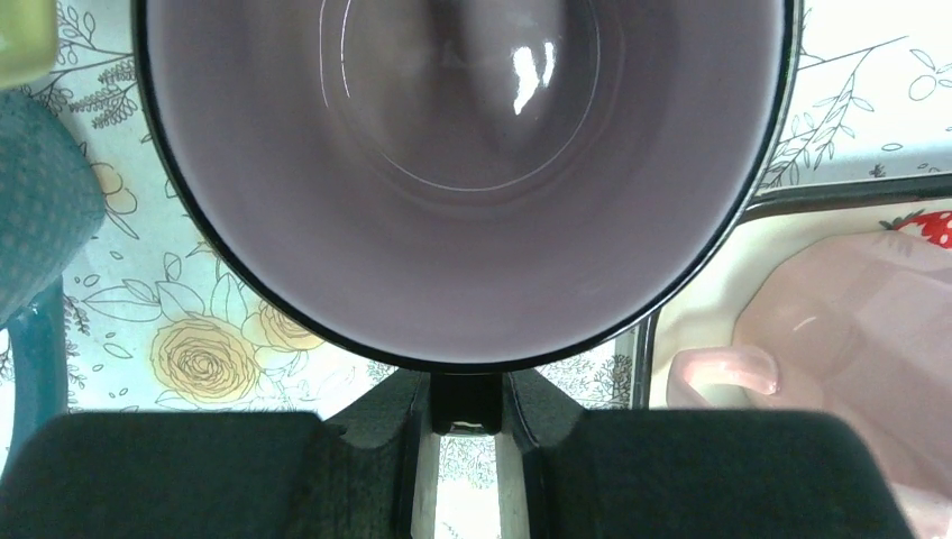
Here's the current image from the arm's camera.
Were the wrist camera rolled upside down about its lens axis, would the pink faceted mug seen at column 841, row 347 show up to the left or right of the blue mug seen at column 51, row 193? Left.
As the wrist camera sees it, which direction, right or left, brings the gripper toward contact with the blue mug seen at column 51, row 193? Left.
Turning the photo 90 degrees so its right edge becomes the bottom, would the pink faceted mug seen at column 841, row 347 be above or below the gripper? Below.
